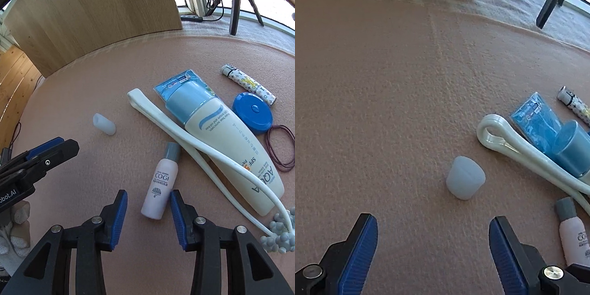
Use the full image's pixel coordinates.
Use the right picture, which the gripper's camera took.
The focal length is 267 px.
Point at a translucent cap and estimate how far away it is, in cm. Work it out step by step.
Location: (466, 178)
Opposite edges: (450, 167), (478, 190)
Apparent size = √((478 - 450)² + (190 - 167)²) = 36 px
Real size ≈ 2.2 cm
Distance = focal length × real size / apparent size = 267 × 2.2 / 36 = 16.3 cm
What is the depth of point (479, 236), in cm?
16.4
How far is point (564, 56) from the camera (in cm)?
32.8
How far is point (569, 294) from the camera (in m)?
0.064
